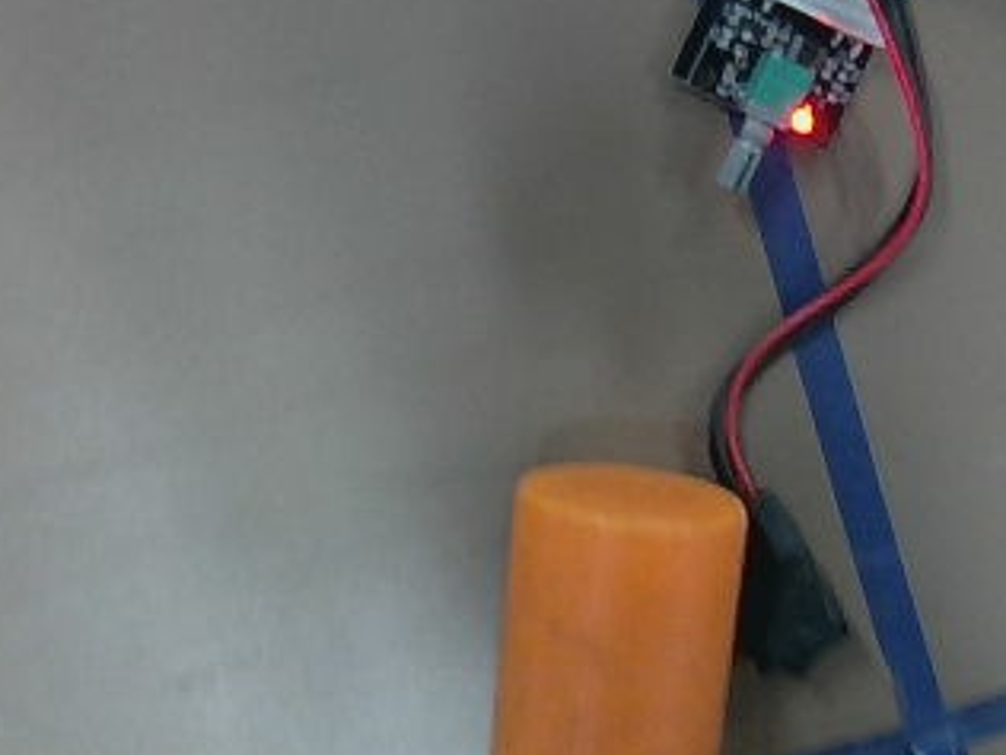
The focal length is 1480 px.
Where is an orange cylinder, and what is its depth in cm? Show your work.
Location: (625, 555)
Edge pixels: (501, 687), (723, 707)
Span in pixels = √((723 − 501)² + (707 − 687)²) = 223 px
Physical span ≈ 4.3 cm
Distance = focal length × physical span / span in pixels = 1480 × 4.3 / 223 = 28.5 cm
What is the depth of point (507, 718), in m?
0.289
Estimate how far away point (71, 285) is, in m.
0.296
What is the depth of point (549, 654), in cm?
27.9
